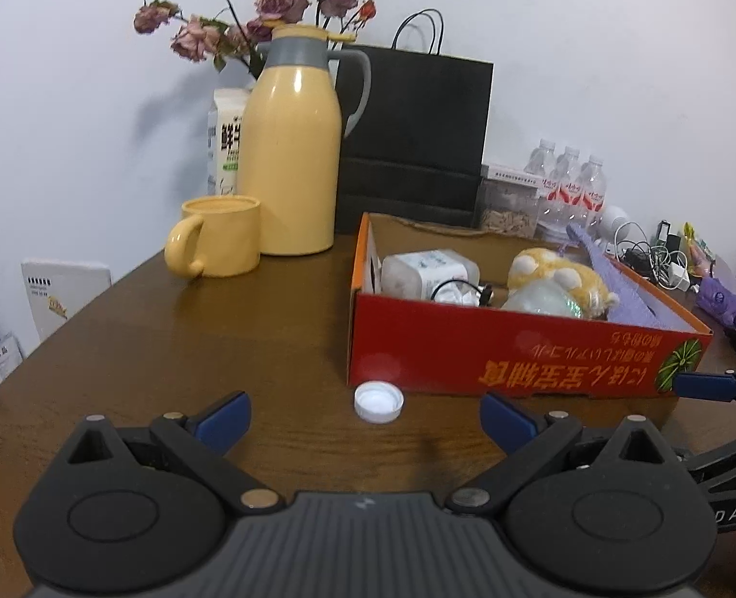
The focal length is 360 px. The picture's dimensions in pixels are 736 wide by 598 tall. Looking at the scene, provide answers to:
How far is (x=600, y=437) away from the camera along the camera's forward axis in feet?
0.266

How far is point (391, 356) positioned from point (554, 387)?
0.124 meters

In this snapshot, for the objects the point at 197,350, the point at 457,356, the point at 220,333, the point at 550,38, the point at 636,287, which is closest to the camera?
the point at 457,356

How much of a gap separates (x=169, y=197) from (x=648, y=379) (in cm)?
85.4

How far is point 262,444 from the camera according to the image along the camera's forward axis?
182 millimetres

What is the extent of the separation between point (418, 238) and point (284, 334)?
207 mm

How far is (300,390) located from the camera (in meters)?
0.229

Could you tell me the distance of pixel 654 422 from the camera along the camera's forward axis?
21.1cm

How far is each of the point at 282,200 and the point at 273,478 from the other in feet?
1.126

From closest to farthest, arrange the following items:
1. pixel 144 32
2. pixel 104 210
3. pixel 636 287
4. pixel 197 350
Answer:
pixel 197 350 < pixel 636 287 < pixel 144 32 < pixel 104 210

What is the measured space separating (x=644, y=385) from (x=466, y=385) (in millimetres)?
168

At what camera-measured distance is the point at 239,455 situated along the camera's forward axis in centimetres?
17.2

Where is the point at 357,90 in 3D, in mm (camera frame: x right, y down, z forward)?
(-17, -337, 514)

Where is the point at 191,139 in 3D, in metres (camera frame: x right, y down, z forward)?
(-0.362, -0.330, 0.627)

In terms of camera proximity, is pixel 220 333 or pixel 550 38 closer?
pixel 220 333

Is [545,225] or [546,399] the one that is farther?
[545,225]

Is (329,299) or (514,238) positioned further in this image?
(514,238)

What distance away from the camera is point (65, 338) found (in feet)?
0.767

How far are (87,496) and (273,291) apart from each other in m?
0.320

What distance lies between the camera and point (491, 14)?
516mm

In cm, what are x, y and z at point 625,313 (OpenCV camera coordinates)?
(23.3, 1.2, 26.6)

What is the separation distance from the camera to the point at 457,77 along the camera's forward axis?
489mm

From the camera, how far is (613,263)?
38.6cm
